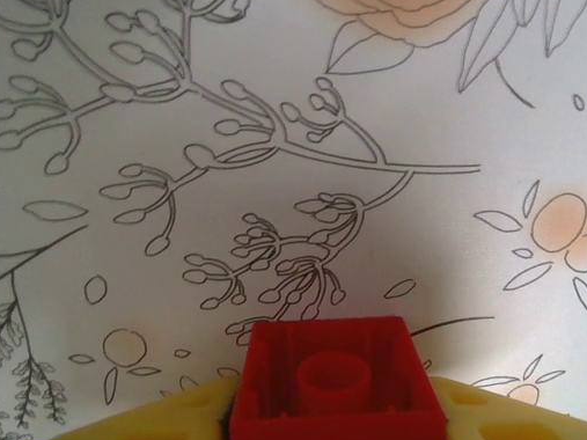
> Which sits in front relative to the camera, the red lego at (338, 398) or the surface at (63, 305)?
red lego at (338, 398)
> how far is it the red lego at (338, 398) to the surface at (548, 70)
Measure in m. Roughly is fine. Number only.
0.07
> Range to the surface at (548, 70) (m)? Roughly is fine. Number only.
0.08
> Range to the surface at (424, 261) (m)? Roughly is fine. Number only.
0.09
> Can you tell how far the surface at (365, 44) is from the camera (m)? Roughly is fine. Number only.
0.08
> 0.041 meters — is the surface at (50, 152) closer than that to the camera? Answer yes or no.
no
